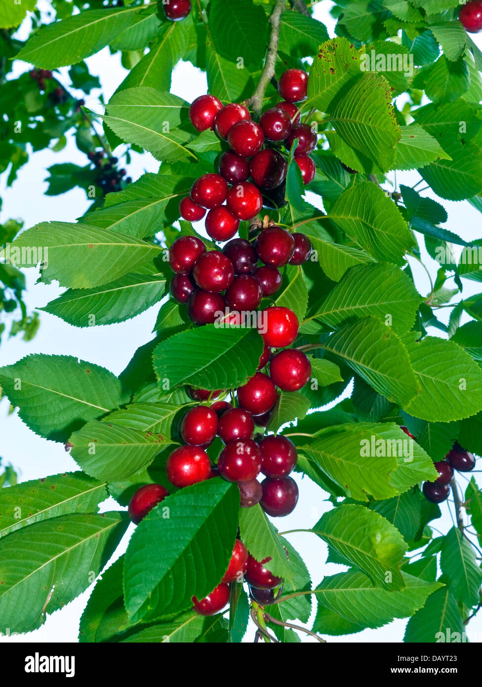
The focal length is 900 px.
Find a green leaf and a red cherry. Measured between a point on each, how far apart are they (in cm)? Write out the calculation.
Green leaf: pixel (80, 253), depth ≈ 50.6 cm
Red cherry: pixel (188, 466), depth ≈ 46.1 cm
Difference in the image plane ≈ 12.9 cm
Depth difference = 50.6 - 46.1 = 4.5 cm
Total distance = sqrt(difference in the image plane^2 + depth difference^2) = sqrt(12.9^2 + 4.5^2) = 13.7 cm
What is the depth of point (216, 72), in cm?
65.3
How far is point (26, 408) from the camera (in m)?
0.521
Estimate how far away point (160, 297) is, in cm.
57.8
